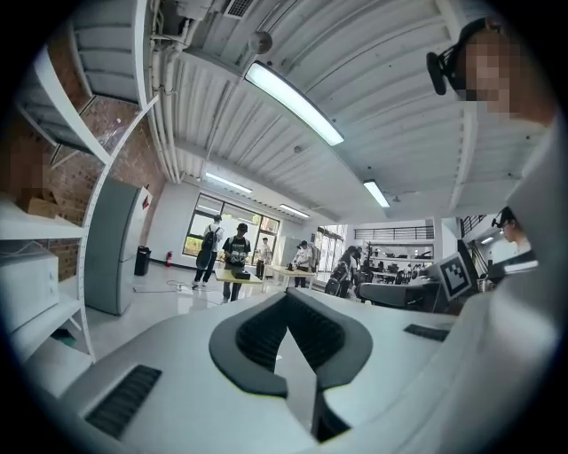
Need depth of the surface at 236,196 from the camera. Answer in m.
4.64
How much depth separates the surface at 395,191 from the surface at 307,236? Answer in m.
3.21
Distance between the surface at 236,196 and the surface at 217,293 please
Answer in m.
3.31
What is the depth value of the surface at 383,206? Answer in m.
2.54
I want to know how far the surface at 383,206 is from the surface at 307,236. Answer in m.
3.43
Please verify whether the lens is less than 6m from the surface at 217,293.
yes
